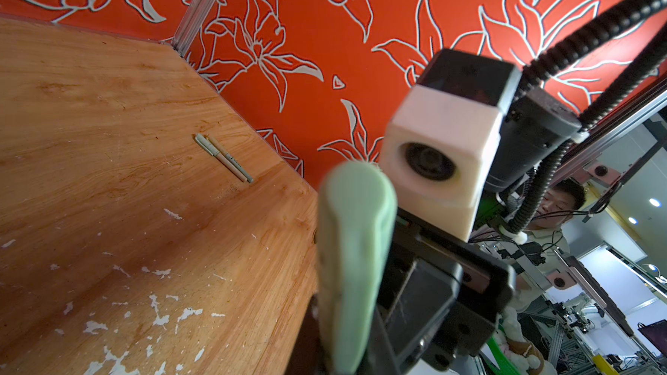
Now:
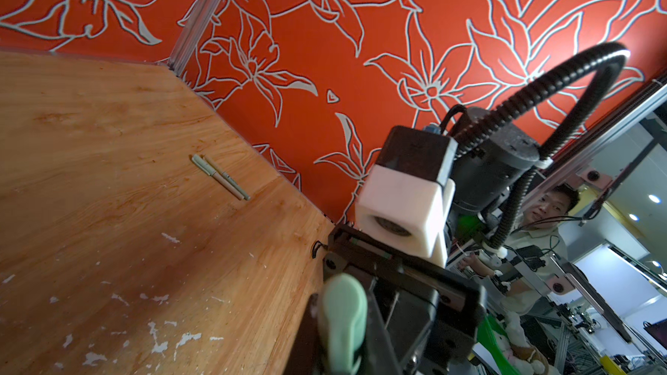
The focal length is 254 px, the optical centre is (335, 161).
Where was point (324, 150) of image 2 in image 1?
[328, 137]
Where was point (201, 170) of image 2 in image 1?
[204, 149]
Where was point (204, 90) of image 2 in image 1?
[208, 72]
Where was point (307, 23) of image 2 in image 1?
[315, 5]
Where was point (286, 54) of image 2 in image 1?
[292, 37]
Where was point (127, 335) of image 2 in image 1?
[128, 306]
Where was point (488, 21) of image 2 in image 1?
[501, 8]
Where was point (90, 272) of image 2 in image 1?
[91, 242]
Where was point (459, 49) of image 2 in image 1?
[470, 37]
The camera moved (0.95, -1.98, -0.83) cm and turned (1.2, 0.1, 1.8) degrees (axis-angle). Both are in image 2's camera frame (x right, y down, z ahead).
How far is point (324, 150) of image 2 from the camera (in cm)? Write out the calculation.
Match in image 1: (328, 137)
Lens distortion: small
With the camera's turn undone = (328, 137) rotated by (-1.2, -0.1, -1.8) degrees = (327, 143)
Shift in y = 143 - 150 = -7 px, too small to triangulate
Estimated depth ≈ 80.4 cm
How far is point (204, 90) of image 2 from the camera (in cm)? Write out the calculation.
Match in image 1: (208, 72)
Lens distortion: small
With the camera's turn undone = (208, 72) rotated by (-1.2, -0.1, -1.8) degrees = (206, 82)
Shift in y = 82 - 90 = -8 px, too small to triangulate
Estimated depth ≈ 82.5 cm
